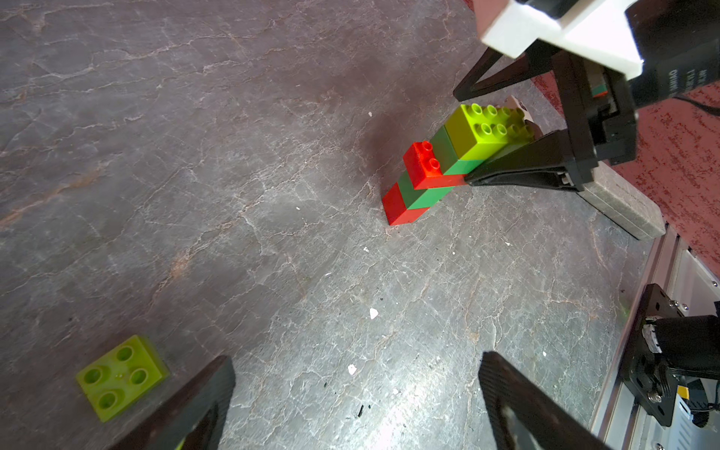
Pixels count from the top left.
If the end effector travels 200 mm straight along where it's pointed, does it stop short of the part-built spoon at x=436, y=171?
nope
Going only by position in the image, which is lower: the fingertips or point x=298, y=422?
point x=298, y=422
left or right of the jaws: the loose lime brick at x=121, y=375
left
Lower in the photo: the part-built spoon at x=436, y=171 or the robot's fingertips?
the robot's fingertips
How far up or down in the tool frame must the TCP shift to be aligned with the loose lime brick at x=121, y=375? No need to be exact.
6 cm down
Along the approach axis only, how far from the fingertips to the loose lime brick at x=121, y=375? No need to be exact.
3 cm
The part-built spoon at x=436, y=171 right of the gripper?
yep
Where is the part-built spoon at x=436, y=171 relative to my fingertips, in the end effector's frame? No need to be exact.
6 cm right, 3 cm up and 14 cm forward
